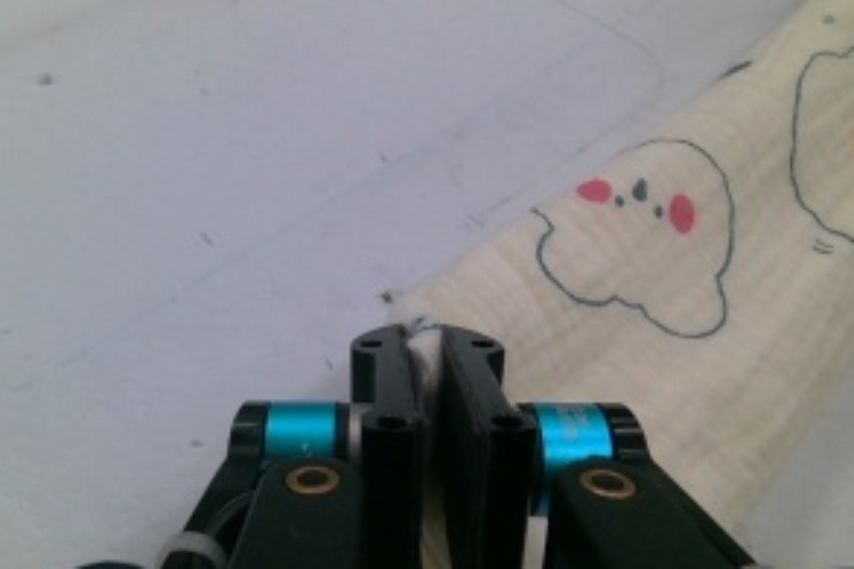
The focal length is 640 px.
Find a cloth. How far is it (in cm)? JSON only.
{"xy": [683, 296], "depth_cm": 14.4}
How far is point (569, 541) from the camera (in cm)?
6.7
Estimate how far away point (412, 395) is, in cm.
8.6
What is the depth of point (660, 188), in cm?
14.8
